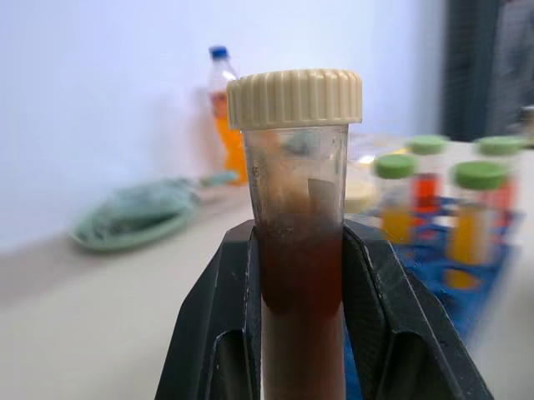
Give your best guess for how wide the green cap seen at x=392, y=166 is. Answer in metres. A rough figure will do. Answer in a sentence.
I'd estimate 0.03 m.
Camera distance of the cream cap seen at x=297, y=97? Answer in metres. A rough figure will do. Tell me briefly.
Looks like 0.07 m.
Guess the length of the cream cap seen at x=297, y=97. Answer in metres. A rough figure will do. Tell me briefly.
close to 0.03 m
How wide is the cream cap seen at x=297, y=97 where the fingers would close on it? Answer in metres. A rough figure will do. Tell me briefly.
Probably around 0.01 m.
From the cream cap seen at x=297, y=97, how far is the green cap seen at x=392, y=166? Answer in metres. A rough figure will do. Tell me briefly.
Close to 0.22 m.
